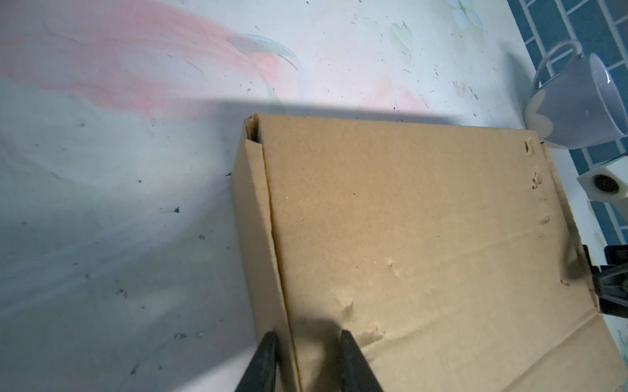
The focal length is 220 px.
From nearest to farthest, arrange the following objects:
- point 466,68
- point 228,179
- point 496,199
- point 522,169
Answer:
point 228,179
point 496,199
point 522,169
point 466,68

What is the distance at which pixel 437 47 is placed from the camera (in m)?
0.287

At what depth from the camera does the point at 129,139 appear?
4.80 inches

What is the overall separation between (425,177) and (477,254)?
0.059 m

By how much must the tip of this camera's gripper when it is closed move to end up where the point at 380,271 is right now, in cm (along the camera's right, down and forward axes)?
(3.8, -2.4, 1.5)

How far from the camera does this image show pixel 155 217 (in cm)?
12.0

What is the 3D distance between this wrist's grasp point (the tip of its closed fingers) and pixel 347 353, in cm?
2.3

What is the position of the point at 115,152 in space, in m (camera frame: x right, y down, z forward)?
(-0.102, -0.031, 0.118)

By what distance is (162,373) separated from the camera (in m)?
0.108

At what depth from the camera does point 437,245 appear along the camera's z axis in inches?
5.11

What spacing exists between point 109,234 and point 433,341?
6.85 inches

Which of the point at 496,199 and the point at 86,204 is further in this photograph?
the point at 496,199

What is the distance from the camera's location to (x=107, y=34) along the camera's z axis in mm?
129

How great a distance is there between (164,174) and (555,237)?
30.9 cm

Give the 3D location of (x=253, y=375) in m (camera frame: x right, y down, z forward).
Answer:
(-0.016, 0.048, 0.070)

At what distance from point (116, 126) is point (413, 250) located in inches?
6.92

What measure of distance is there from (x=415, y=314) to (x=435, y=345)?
0.066 feet

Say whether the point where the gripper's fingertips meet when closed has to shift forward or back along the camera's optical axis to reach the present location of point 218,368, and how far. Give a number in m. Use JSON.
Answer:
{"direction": "forward", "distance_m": 0.024}

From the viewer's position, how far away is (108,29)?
5.09 inches

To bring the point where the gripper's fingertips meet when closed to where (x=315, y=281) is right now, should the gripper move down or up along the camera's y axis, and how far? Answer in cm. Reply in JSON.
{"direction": "up", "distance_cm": 2.4}

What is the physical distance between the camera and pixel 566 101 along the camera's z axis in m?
0.307

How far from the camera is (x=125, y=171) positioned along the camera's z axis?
0.388ft

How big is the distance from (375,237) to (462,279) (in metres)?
0.068

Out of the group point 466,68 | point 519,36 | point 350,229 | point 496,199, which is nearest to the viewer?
point 350,229

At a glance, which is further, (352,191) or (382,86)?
(382,86)

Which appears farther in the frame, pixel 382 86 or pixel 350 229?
pixel 382 86

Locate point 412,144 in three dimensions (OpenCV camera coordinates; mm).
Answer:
(69, -42, 141)
